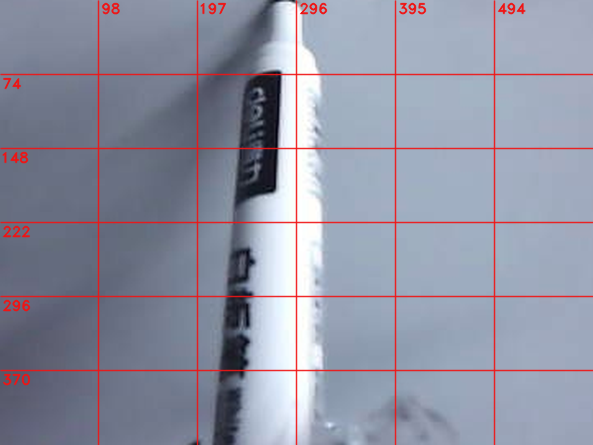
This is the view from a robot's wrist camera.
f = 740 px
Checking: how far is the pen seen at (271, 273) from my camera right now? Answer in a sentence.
Relative to the camera, the pen seen at (271, 273) sits at a depth of 11.0 cm.
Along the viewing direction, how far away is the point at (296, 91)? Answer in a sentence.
Measured from the camera, the point at (296, 91) is 13.3 cm away.
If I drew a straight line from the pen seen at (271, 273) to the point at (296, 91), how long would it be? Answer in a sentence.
Going straight from the pen seen at (271, 273) to the point at (296, 91) covers 3.9 cm.
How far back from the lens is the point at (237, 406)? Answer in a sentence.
Measured from the camera, the point at (237, 406) is 9.8 cm away.
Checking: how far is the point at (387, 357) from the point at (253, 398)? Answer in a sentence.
The actual distance between the point at (387, 357) and the point at (253, 398) is close to 13.2 cm.
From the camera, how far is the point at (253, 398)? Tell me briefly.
The point at (253, 398) is at a depth of 9.8 cm.
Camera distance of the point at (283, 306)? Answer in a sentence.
The point at (283, 306) has a depth from the camera of 10.7 cm.
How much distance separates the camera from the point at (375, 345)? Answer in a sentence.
Measured from the camera, the point at (375, 345) is 22.3 cm away.
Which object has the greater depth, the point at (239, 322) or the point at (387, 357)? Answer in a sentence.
Of the point at (239, 322) and the point at (387, 357), the more distant from the viewpoint is the point at (387, 357).
